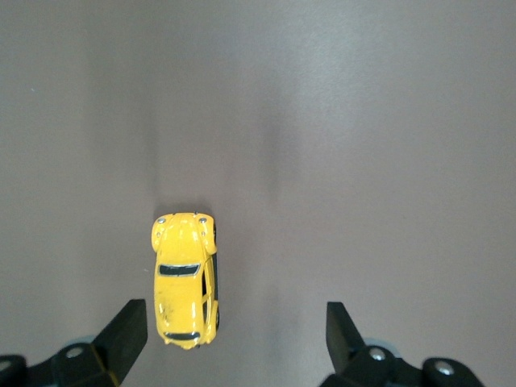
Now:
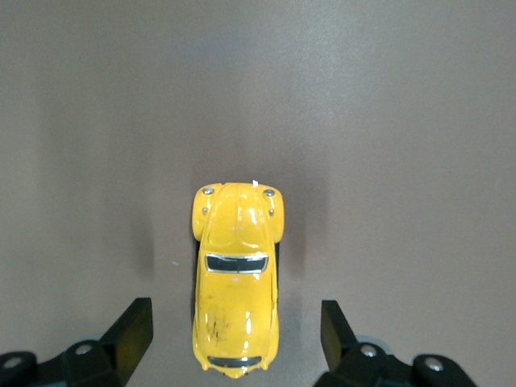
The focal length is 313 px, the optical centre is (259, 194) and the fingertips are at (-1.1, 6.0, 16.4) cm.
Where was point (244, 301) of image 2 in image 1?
[182, 294]
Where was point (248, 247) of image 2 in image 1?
[187, 258]
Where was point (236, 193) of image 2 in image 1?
[179, 221]
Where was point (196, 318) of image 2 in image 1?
[155, 307]
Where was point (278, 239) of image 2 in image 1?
[213, 251]
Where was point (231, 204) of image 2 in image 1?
[176, 229]
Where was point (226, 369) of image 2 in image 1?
[180, 342]
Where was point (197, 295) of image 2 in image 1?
[154, 292]
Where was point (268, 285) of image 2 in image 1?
[199, 283]
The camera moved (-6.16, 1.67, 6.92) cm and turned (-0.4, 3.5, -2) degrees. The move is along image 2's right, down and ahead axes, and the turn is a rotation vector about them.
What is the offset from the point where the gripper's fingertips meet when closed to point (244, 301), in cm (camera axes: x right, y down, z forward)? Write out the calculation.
In image 1: (182, 294)
Lens distortion: small
With the camera's turn undone = (182, 294) rotated by (0.4, -3.5, 2) degrees = (158, 290)
Shift in x = 158 - 244 = -86 px
Pixels from centre = 158 - 259 = -101 px
Depth = (focal length · move right - pixels from centre · move ahead) / shift = (313 · (-6.16) - (-101) · 6.92) / (-86) = (-1928.08 - (-698.92)) / (-86) = -1229.16 / (-86) = 14.3 cm
Right of the camera = (x - centre x) · depth / focal length = (244 - 259) · 14.3 / 313 = -0.7 cm
Down from the camera = (y - centre y) · depth / focal length = (301 - 194) · 14.3 / 313 = 4.9 cm
Offset = (right, down, depth) - fingertips = (-0.7, 4.9, 14.3) - (-1.1, 6.0, 16.4) = (0.4, -1.1, -2.1) cm
Would the fingertips close on that exact spot? maybe
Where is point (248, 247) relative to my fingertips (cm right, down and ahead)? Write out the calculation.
In image 1: (187, 258)
Lens distortion: small
With the camera's turn undone = (187, 258) rotated by (0.4, -3.5, 2) degrees = (164, 254)
Shift in x = 164 - 248 = -84 px
Pixels from centre = 164 - 259 = -95 px
Depth = (focal length · move right - pixels from centre · move ahead) / shift = (313 · (-6.16) - (-95) · 6.92) / (-84) = (-1928.08 - (-657.4)) / (-84) = -1270.68 / (-84) = 15.1 cm
Right of the camera = (x - centre x) · depth / focal length = (248 - 259) · 15.1 / 313 = -0.5 cm
Down from the camera = (y - centre y) · depth / focal length = (247 - 194) · 15.1 / 313 = 2.6 cm
Offset = (right, down, depth) - fingertips = (-0.5, 2.6, 15.1) - (-1.1, 6.0, 16.4) = (0.6, -3.4, -1.3) cm
Would the fingertips close on that exact spot? no
